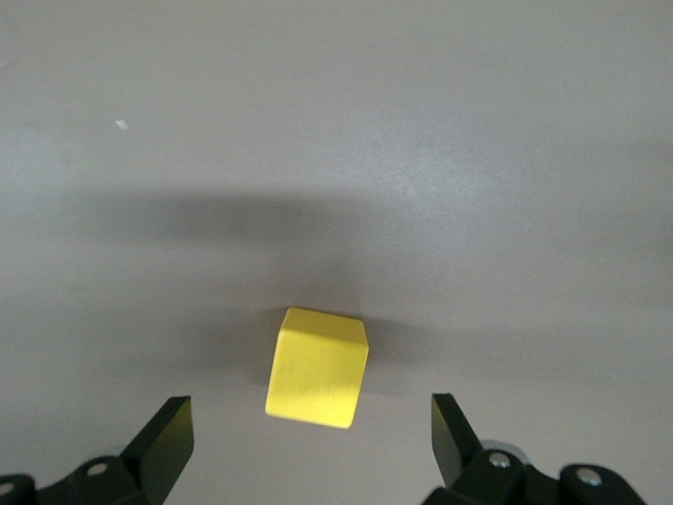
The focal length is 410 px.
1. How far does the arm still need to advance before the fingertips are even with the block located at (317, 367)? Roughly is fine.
6 cm
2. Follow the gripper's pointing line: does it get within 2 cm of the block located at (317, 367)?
Yes
